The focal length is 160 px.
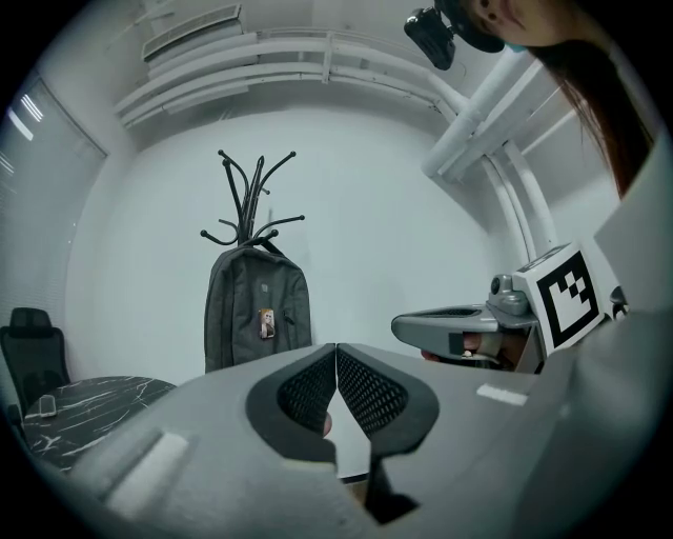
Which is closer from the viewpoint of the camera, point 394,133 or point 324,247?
point 324,247

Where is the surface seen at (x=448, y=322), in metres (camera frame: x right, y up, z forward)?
(0.112, -0.054, 0.135)

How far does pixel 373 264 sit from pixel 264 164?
92.3 centimetres

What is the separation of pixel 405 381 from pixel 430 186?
134.7 cm

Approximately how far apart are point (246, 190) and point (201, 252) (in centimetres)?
44.9

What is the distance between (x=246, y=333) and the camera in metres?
0.32

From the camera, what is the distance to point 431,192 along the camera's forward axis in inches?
39.49

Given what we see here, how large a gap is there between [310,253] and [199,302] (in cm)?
60.3

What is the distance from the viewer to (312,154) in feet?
3.04

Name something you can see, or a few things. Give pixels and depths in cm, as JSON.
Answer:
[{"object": "backpack", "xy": [259, 311], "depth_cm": 37.1}]

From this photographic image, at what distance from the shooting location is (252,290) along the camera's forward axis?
37.6 cm

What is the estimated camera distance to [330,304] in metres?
0.72

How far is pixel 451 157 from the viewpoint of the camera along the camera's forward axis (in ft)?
2.84

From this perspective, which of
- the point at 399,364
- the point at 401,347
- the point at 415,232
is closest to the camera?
the point at 399,364

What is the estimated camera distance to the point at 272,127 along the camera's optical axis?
960mm

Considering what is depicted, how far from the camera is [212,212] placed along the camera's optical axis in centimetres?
73.1

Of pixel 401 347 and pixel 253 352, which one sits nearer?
pixel 253 352

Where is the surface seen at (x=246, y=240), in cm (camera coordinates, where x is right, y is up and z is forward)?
(-28.5, 8.8, 45.7)
